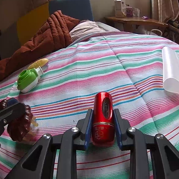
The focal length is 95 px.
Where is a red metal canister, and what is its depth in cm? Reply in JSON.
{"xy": [103, 117], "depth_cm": 9.9}
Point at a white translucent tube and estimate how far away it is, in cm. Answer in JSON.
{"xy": [173, 74], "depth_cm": 12.7}
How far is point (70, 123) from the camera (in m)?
0.121
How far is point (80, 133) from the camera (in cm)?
7.5
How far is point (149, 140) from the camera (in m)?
0.065
